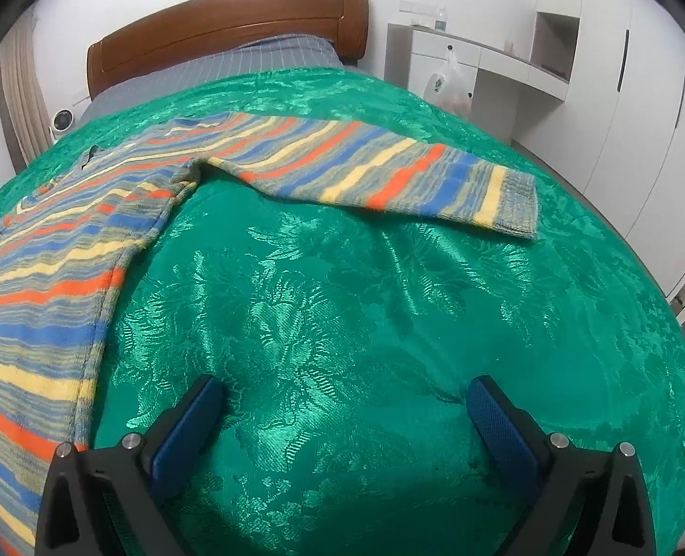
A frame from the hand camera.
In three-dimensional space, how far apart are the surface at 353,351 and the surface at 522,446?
Around 69 millimeters

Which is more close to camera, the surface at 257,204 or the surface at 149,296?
The surface at 149,296

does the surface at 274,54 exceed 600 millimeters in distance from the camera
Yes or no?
Yes

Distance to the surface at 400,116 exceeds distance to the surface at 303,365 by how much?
Around 167 millimeters

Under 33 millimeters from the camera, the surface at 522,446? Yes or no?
No

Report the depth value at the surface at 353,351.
Around 106 millimeters

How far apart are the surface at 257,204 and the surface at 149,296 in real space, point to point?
Around 84 millimeters

